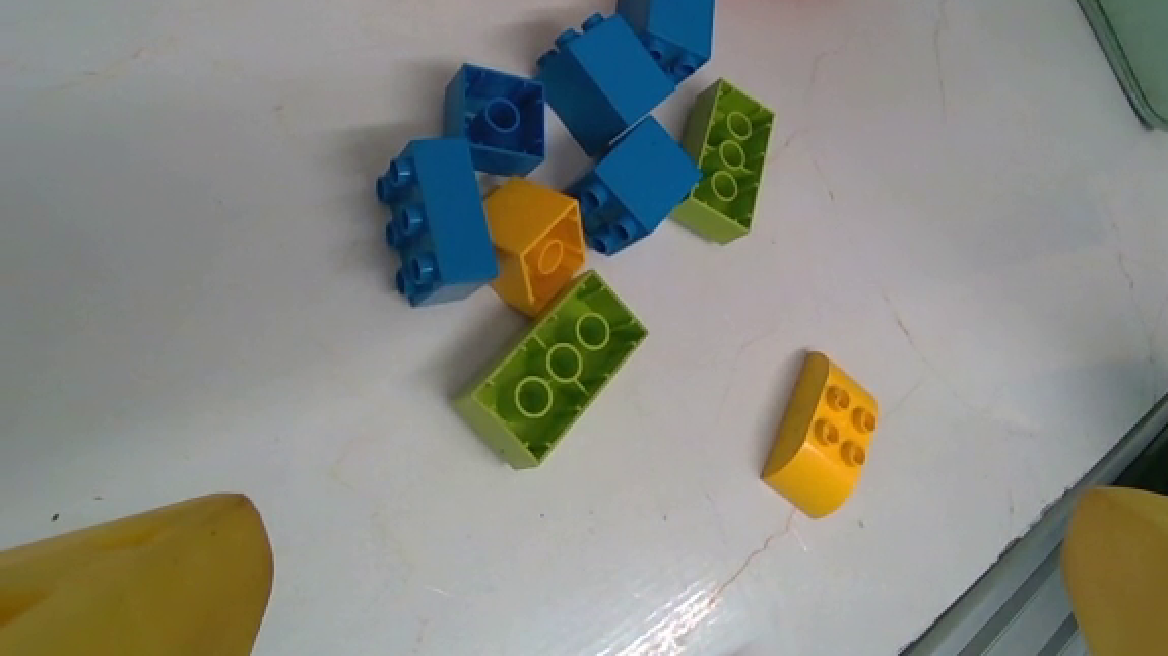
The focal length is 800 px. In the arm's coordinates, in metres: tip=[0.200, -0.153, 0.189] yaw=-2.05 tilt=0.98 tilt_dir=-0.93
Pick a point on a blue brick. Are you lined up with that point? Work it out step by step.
Blue brick: pixel (439, 238)
Where the gripper would land, going straight down: (334, 555)
Error right in the picture ≈ 0.012 m
Error up in the picture ≈ 0.091 m
Picture right, in the arm's axes = (cos(yaw), sin(yaw)) = (cos(-2.05), sin(-2.05)) = (-0.461, -0.887)
Picture up, in the arm's axes = (-sin(yaw), cos(yaw)) = (0.887, -0.461)
Move = error right × picture right + error up × picture up = 0.012 × (-0.461, -0.887) + 0.091 × (0.887, -0.461) = (0.075, -0.053) m
Target = tip + move = (0.200, -0.153) + (0.075, -0.053) = (0.275, -0.206) m
Length of the move = √(0.075² + (-0.053)²) = 0.092 m
Lined up (within 0.02 m)? 0.092 ≥ 0.02, so no
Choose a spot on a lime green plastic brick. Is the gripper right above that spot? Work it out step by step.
Lime green plastic brick: pixel (535, 395)
Where the gripper would land, going straight down: (334, 555)
Error right in the picture ≈ 0.053 m
Error up in the picture ≈ 0.050 m
Picture right, in the arm's axes = (cos(yaw), sin(yaw)) = (cos(-2.05), sin(-2.05)) = (-0.461, -0.887)
Picture up, in the arm's axes = (-sin(yaw), cos(yaw)) = (0.887, -0.461)
Move = error right × picture right + error up × picture up = 0.053 × (-0.461, -0.887) + 0.050 × (0.887, -0.461) = (0.020, -0.070) m
Target = tip + move = (0.200, -0.153) + (0.020, -0.070) = (0.220, -0.223) m
Length of the move = √(0.020² + (-0.070)²) = 0.073 m
Lined up (within 0.02 m)? 0.073 ≥ 0.02, so no
